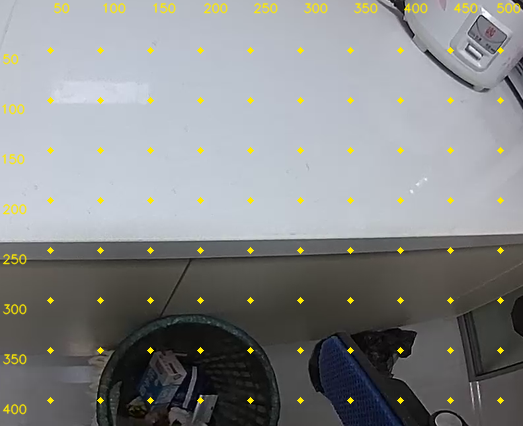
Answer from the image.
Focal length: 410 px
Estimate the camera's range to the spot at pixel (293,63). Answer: 47.9 cm.
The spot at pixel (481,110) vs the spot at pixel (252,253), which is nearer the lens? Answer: The spot at pixel (252,253).
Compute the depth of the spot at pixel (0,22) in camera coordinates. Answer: 36.8 cm.
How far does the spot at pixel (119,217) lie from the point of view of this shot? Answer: 30.7 cm.
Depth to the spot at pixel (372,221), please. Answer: 39.7 cm.
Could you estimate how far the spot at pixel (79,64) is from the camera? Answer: 37.0 cm.
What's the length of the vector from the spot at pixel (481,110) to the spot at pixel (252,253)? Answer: 52.2 cm.
